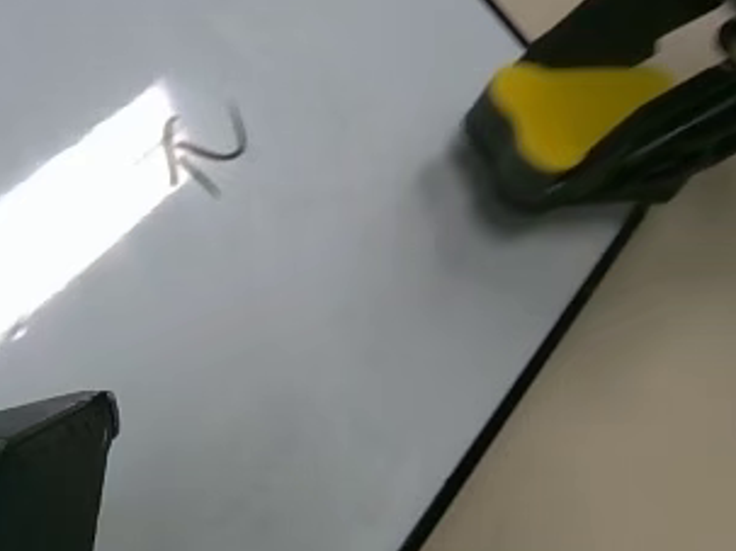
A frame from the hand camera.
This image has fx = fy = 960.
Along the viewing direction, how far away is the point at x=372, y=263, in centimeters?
It's 26.7 cm away.
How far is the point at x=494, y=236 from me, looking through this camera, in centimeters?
Roughly 28.9 cm from the viewpoint.
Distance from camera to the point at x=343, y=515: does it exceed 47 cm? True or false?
False
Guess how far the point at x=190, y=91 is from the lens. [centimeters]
Close to 25.9 cm.
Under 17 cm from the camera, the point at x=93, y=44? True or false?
False
